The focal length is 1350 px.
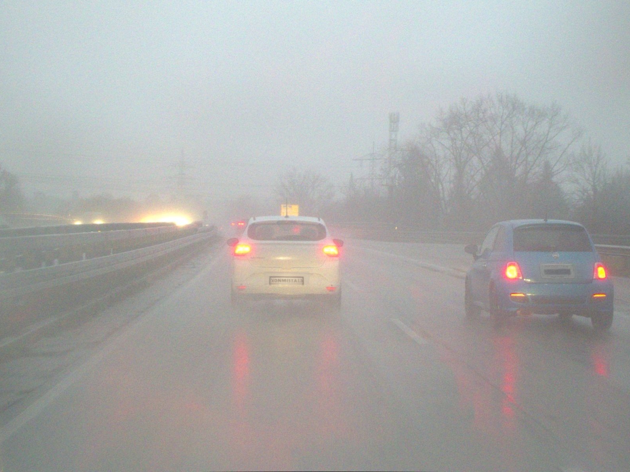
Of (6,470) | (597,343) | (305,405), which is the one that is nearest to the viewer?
(6,470)

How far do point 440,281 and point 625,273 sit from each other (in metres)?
2.33

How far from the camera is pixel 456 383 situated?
55.4 ft

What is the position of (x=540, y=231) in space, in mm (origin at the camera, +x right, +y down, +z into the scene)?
(2848, -63, 17084)

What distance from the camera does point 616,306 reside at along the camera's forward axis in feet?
55.4

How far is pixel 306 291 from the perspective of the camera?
64.2ft

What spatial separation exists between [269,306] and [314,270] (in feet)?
2.79

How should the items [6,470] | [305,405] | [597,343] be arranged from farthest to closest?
1. [305,405]
2. [597,343]
3. [6,470]

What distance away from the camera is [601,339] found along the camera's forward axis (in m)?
16.9

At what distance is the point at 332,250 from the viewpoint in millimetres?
19744

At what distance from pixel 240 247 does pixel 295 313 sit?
49.2 inches

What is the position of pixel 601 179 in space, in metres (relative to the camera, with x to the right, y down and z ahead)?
(3.61, -0.72, 17.04)

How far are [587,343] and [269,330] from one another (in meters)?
4.91

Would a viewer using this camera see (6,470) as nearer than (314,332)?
Yes

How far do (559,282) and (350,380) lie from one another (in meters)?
4.04

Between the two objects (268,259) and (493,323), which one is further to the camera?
(268,259)

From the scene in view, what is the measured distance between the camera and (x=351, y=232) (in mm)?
19749

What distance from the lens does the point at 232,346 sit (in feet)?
64.1

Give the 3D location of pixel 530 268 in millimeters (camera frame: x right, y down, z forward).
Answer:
(2723, 409, 17043)

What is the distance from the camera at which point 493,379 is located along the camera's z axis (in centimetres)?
1690

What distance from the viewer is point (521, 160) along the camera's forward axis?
17038mm

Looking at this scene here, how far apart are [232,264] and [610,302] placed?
557 cm
